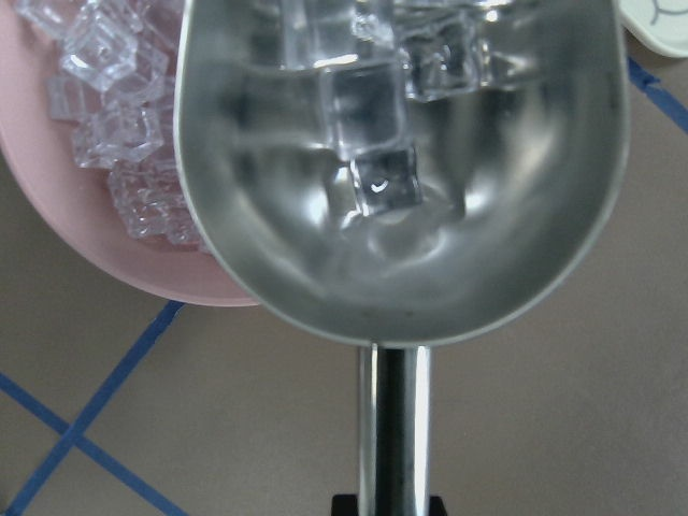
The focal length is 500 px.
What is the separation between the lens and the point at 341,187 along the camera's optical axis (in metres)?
0.136

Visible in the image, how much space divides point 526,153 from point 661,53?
21.7 cm

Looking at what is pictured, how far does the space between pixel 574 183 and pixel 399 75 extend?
53mm

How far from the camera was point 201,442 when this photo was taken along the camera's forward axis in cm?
32.7

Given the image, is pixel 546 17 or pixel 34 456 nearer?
pixel 546 17

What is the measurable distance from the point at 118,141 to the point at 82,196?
0.100 feet

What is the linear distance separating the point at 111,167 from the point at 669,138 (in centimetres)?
30.7

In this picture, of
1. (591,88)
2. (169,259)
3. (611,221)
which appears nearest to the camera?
(591,88)

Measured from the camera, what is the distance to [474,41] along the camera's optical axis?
13.2 cm

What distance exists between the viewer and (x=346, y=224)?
0.440 ft

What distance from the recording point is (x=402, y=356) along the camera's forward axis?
11.3cm

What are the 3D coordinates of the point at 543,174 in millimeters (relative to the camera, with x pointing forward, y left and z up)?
(128, -51, 21)

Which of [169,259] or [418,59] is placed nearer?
[418,59]

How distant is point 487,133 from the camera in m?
0.134

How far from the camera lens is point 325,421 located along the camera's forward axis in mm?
323

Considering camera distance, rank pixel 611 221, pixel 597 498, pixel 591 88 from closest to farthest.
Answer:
pixel 591 88
pixel 611 221
pixel 597 498

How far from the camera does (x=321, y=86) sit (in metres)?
0.134

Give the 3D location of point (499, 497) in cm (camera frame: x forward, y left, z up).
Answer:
(32.8, -10.2, -15.9)

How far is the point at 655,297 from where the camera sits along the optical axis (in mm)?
305

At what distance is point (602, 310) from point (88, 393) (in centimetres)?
33.1

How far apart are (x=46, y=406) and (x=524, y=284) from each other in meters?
0.328

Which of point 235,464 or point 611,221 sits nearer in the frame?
point 611,221

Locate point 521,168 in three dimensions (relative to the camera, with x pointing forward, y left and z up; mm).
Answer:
(130, -46, 23)
